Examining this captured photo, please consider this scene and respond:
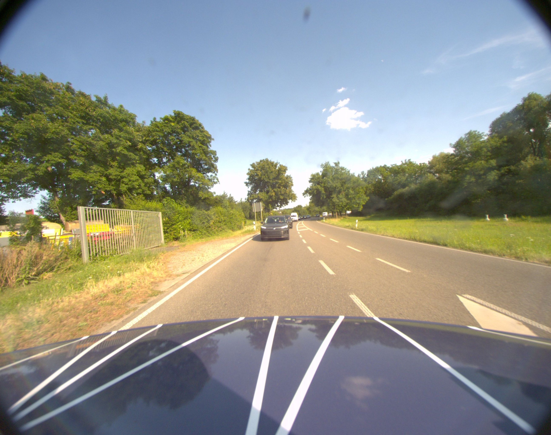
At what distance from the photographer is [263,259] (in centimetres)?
770

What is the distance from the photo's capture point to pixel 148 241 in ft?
45.6

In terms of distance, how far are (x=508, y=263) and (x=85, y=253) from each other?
611 inches

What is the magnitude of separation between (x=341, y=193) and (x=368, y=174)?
30.6 meters

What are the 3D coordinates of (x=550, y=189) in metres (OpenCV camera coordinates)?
(36.90, -4.01, 26.02)

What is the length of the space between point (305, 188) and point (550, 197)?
3930 cm

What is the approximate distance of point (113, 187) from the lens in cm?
2302

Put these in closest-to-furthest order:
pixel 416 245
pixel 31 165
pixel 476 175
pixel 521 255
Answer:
pixel 521 255 < pixel 416 245 < pixel 31 165 < pixel 476 175

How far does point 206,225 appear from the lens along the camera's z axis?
17885mm

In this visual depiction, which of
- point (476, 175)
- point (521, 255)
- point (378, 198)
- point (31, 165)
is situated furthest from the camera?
point (378, 198)

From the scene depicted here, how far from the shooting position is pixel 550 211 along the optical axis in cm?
2609

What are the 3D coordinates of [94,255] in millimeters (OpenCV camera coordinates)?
(-8145, 1601, 8635)

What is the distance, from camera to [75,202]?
20518mm

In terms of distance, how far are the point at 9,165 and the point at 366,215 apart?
82.7m

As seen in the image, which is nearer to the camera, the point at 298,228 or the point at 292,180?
the point at 298,228

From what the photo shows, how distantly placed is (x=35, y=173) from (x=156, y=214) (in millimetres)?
14251

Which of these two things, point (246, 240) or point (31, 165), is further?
point (31, 165)

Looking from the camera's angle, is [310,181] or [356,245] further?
[310,181]

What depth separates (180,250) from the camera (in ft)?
37.4

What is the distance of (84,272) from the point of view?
23.3 ft

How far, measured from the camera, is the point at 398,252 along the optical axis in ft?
26.0

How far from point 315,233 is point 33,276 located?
15.5 metres

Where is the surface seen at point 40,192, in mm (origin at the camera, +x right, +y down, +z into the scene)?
(-24651, -2829, 20243)
